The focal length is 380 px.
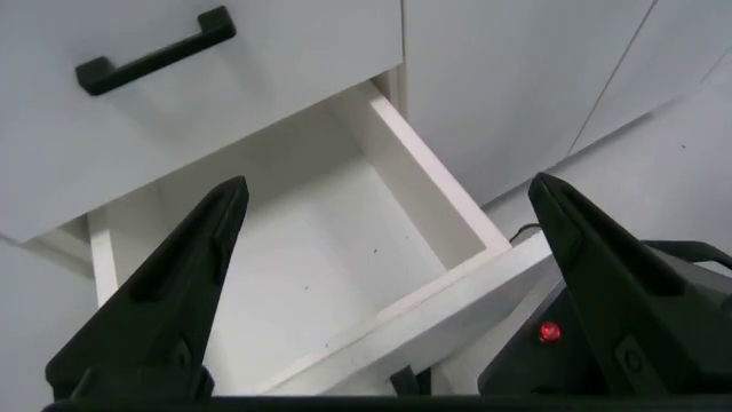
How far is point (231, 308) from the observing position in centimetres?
44.8

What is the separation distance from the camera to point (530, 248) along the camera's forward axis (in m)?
0.297

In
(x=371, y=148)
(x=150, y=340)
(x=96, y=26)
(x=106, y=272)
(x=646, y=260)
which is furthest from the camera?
(x=371, y=148)

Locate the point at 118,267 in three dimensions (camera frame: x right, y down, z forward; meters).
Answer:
(-0.227, 0.049, 0.342)

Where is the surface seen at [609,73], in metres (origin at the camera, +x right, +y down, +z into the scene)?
(0.376, -0.217, 0.578)

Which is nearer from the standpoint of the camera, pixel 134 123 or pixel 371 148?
pixel 134 123

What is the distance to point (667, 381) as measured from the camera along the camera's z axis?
0.074 metres

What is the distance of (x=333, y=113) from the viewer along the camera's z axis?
1.887ft

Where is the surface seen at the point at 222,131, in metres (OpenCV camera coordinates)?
(-0.125, -0.072, 0.326)

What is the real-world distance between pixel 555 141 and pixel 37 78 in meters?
0.705

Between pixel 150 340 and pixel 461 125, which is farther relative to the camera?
pixel 461 125

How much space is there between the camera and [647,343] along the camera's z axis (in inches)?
3.10

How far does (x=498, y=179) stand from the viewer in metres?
0.672

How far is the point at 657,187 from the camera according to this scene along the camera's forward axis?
2.885 ft

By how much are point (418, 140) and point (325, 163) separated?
0.192 m

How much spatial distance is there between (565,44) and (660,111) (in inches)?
28.66

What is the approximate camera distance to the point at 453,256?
39.9 centimetres

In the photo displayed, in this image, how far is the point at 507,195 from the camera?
0.894m

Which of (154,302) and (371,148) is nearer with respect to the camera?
(154,302)

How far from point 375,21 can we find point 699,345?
317 mm

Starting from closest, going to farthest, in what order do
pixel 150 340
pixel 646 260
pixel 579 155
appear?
pixel 150 340
pixel 646 260
pixel 579 155

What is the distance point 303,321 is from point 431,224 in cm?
18.2

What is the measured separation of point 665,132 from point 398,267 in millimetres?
916
